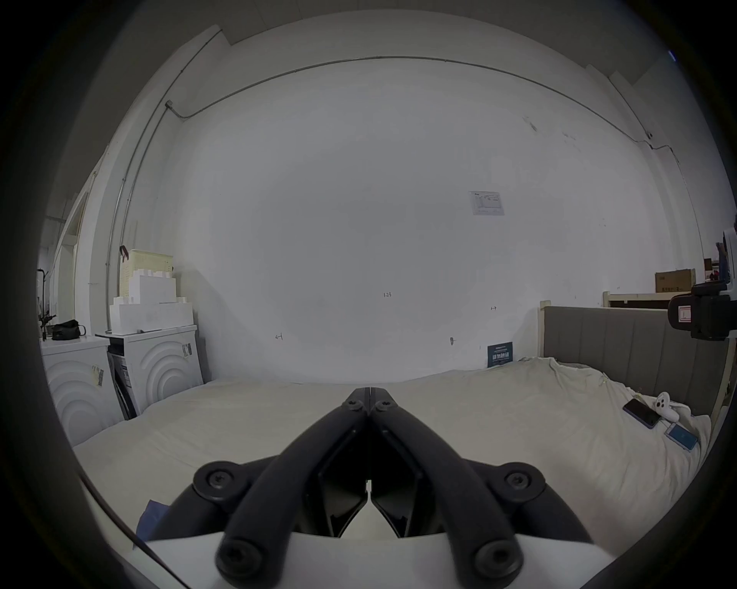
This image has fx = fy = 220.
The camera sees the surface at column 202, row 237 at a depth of 1.25 m.
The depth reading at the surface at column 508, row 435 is 0.46 m.
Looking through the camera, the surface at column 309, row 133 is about 1.22 m away.
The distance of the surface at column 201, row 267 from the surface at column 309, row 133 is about 1.22 m.
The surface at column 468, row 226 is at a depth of 1.14 m.
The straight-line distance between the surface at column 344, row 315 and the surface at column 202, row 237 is 1.22 m.
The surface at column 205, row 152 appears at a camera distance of 1.28 m.
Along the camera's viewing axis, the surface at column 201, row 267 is 1.25 m out.
